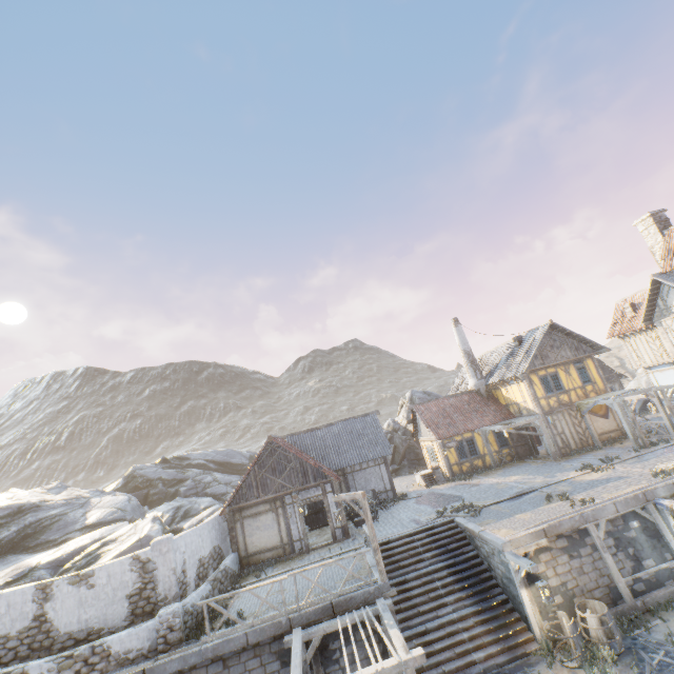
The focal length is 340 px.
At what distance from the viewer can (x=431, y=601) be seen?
13227 millimetres

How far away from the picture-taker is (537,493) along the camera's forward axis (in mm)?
16766

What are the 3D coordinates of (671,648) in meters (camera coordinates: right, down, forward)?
(10.09, 9.39, 10.17)

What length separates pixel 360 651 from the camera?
11.1 m

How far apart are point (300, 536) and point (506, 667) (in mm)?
9677

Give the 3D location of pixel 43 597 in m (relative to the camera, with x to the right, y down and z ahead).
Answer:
(-10.23, 9.09, 11.75)

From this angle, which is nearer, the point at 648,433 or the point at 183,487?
the point at 648,433

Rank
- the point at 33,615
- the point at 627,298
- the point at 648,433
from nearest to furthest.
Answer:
the point at 33,615
the point at 648,433
the point at 627,298

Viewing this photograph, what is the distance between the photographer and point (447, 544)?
15.2 metres

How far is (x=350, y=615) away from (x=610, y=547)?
33.3 ft

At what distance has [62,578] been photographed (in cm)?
1198

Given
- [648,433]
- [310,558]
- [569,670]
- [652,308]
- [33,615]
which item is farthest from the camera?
[652,308]

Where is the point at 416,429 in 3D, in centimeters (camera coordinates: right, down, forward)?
(674, 781, 2856)

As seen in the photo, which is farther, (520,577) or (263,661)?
(520,577)

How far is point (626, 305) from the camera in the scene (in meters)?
28.5

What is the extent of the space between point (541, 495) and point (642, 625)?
18.1ft

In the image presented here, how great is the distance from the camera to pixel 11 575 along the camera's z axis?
50.7 feet

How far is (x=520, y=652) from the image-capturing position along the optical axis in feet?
37.1

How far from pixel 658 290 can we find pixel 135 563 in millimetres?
34517

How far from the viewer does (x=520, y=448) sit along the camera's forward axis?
24797 mm

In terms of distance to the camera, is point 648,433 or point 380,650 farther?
point 648,433

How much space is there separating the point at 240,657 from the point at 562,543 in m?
12.0

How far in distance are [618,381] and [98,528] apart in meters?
48.0
